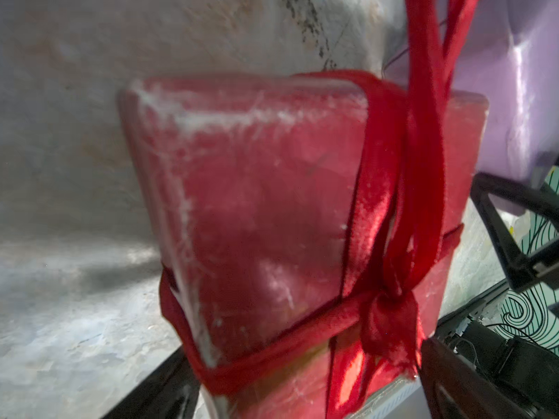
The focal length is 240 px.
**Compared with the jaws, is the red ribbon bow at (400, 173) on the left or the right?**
Right.

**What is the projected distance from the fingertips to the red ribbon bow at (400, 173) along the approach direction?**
8 mm.

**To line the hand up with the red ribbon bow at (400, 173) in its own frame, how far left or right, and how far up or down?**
28 mm to the right / 66 mm up.

